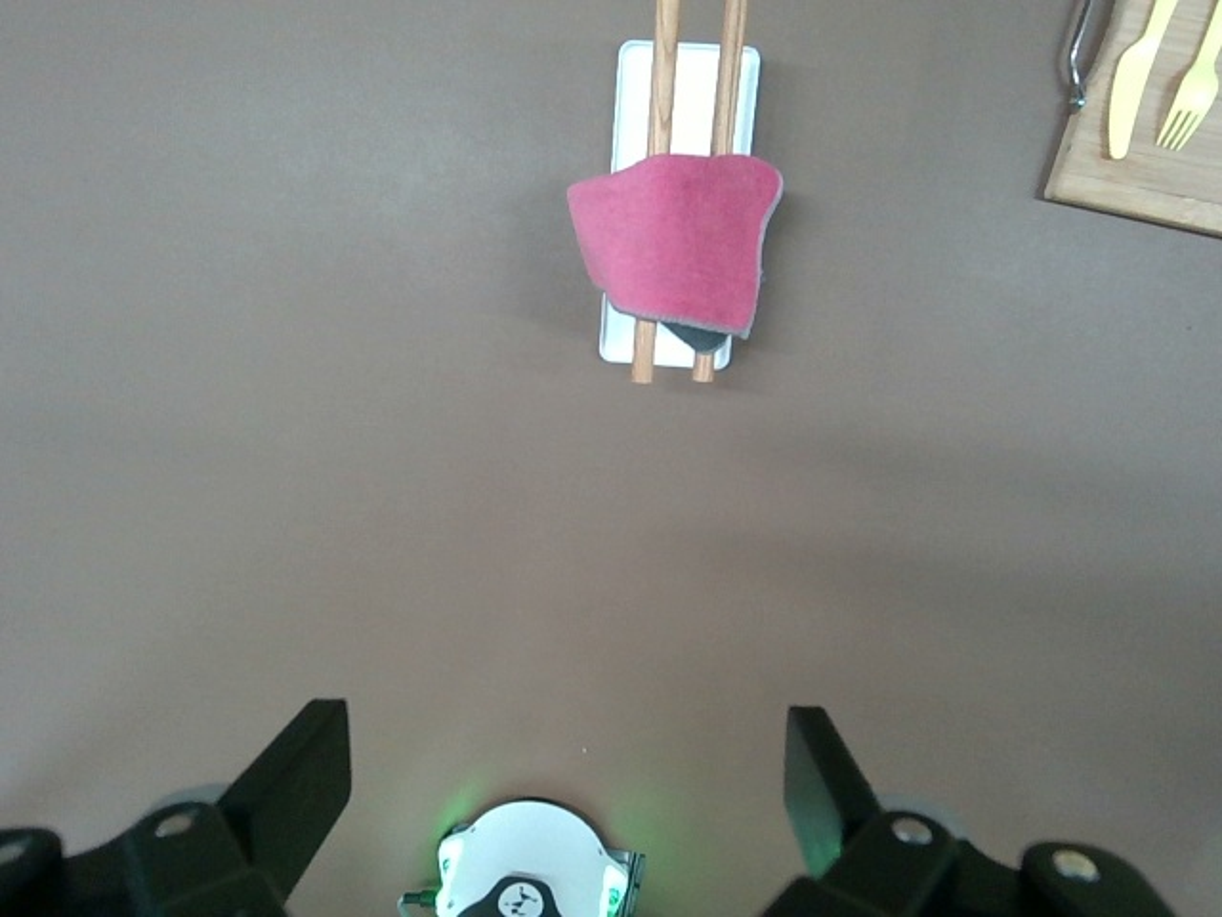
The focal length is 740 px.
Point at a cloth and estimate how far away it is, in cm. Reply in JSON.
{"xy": [673, 228], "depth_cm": 46.3}
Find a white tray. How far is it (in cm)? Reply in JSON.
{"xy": [697, 58], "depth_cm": 55.1}
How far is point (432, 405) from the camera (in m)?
0.631
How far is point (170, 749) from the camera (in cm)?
72.8
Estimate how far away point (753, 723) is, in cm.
68.4
